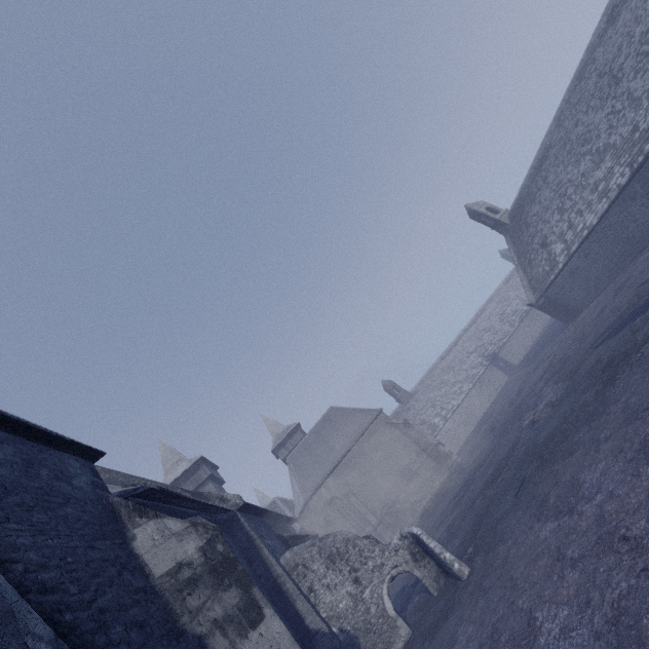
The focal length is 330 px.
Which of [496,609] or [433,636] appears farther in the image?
[433,636]

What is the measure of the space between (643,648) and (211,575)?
5.67 meters

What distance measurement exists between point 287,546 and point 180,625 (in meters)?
12.4

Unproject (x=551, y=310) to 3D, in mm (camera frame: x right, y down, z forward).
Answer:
(17954, -1099, 25884)

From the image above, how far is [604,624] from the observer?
4347 mm

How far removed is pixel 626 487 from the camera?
19.2 ft

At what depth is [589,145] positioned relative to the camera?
66.2 feet

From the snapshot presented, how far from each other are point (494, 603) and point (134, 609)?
7.36m

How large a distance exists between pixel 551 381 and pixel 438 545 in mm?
11619

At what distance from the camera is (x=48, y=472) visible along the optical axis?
490 centimetres

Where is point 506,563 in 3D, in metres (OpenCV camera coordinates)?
(4.45, 5.82, 8.04)

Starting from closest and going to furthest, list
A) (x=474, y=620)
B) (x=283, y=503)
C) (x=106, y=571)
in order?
(x=106, y=571) → (x=474, y=620) → (x=283, y=503)

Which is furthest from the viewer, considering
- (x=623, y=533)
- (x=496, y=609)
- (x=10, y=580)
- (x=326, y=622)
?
(x=326, y=622)

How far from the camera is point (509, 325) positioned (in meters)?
47.3

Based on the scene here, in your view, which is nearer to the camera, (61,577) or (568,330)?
(61,577)

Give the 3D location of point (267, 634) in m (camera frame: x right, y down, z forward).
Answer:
(-0.87, 4.74, 5.06)

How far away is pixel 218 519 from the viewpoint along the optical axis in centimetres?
1253

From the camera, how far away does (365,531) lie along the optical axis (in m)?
26.3

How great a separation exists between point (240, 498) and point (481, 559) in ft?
27.8

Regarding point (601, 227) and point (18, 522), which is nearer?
point (18, 522)

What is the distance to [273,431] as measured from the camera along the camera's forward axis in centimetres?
3962

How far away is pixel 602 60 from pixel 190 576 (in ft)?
99.3

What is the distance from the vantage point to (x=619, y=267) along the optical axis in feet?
68.5
